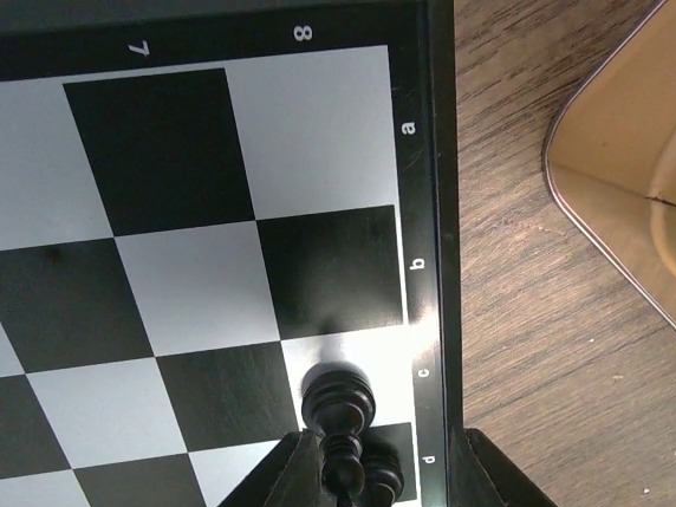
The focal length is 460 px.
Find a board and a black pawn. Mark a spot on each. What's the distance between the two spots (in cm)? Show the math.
Board: pixel (219, 229), depth ≈ 10.4 cm
Black pawn: pixel (337, 402), depth ≈ 11.7 cm
Offset across the image ≈ 4.9 cm
Depth offset = 11.7 - 10.4 = 1.3 cm
Straight-line distance = √(offset across the image² + depth offset²) = √(4.9² + 1.3²) = 5.1 cm
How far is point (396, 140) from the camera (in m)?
0.100
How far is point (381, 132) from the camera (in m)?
0.099
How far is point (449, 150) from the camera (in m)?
0.103
